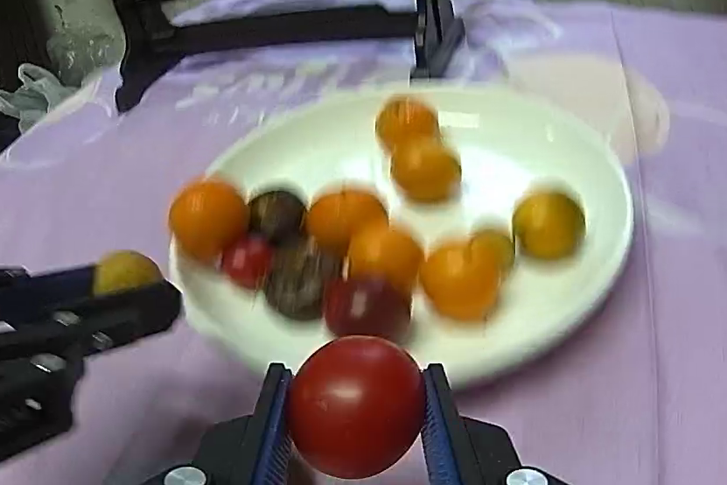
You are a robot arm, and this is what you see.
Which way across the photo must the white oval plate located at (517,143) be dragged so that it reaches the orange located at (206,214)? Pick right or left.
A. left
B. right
A

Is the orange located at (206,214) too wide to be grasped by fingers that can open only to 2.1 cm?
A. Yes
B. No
A

